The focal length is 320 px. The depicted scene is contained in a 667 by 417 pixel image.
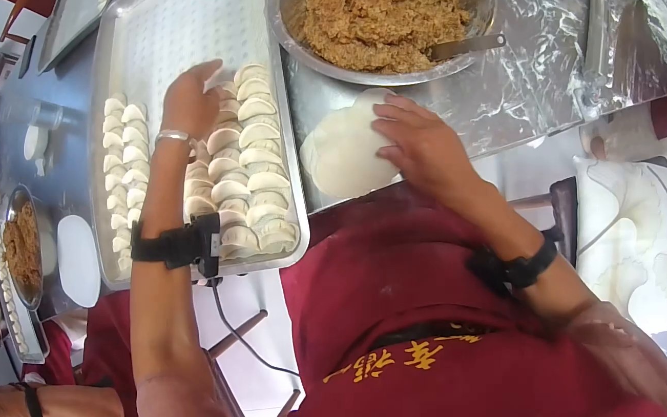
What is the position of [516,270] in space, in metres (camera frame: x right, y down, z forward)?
(0.186, 0.062, 0.280)

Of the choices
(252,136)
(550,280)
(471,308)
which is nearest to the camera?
(550,280)

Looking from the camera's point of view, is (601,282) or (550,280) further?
(601,282)

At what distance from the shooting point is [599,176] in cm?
43.6

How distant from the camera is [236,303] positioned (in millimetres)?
1040

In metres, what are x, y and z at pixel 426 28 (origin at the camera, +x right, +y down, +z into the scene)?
(0.101, -0.206, 0.305)

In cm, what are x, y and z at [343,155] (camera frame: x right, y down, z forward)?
(1.2, -6.4, 38.1)

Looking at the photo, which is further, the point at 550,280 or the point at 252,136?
the point at 252,136

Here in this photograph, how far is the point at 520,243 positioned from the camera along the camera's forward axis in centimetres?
27.5

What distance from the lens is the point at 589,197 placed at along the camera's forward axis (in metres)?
0.438

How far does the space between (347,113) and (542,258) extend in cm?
28.4

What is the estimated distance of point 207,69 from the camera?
1.043ft

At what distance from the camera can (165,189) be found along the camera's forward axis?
271 mm

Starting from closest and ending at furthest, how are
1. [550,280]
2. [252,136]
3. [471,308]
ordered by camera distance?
[550,280]
[471,308]
[252,136]

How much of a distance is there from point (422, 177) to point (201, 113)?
23.9cm

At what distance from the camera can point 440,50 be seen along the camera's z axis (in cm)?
32.3

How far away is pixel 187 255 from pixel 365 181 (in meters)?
0.219

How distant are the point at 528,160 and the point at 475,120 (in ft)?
2.287

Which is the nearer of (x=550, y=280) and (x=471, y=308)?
(x=550, y=280)

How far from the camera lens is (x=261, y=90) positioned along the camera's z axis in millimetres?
395

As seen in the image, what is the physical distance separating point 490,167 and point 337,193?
747mm

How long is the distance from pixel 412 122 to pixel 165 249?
274 mm

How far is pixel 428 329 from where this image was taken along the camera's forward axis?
0.282 metres
